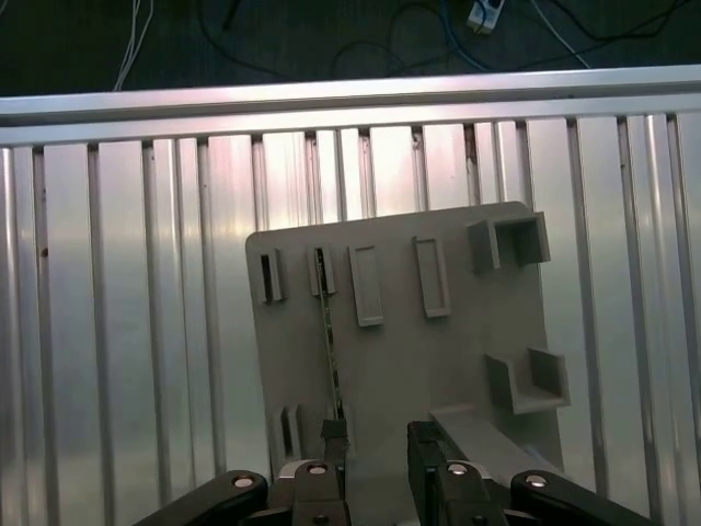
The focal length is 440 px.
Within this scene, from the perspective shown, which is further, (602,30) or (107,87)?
(602,30)

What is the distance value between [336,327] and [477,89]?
205 millimetres

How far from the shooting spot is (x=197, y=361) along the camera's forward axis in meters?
0.311

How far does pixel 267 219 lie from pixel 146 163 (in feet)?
0.329

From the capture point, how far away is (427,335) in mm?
309

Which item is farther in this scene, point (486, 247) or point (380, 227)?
point (380, 227)

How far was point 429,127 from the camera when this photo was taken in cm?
32.3

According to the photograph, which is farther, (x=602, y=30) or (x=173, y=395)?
(x=602, y=30)

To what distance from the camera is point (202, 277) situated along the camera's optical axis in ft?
1.031

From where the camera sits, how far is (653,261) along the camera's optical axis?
0.325 metres

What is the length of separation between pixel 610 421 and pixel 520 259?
14.0cm

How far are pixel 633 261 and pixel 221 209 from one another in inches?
12.22

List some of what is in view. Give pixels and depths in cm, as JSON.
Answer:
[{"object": "worktop", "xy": [330, 166], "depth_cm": 32.0}]

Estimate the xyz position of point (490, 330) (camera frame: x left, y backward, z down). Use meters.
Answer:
(-0.101, -0.311, 0.044)

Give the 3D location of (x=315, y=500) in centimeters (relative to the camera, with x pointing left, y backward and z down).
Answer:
(0.7, -9.6, 5.1)

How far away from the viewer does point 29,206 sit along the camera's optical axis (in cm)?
31.2

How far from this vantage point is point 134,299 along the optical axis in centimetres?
31.1

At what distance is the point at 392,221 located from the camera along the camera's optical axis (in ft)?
1.024
